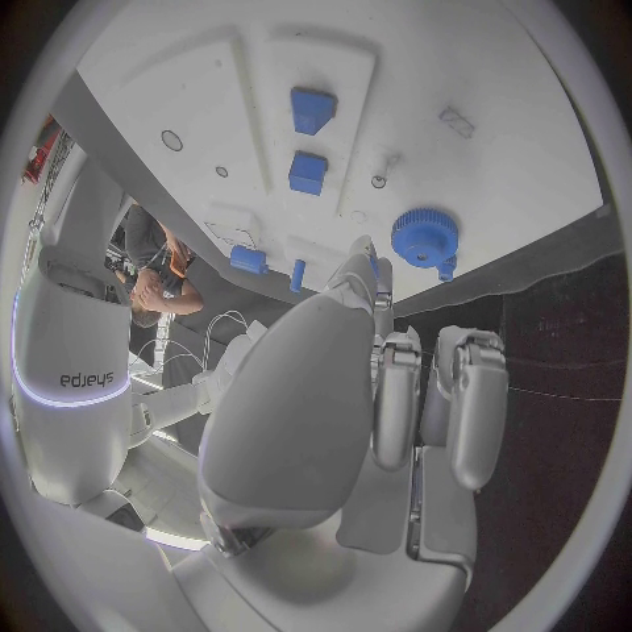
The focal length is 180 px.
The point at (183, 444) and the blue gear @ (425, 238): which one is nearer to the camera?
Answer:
The blue gear @ (425, 238).
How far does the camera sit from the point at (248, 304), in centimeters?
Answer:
About 114.9 cm.
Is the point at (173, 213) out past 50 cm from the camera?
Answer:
No.
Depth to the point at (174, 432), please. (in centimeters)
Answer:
About 107.5 cm.
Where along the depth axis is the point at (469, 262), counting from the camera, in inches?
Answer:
About 5.6 in.
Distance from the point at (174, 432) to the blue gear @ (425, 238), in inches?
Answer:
About 70.8 in.
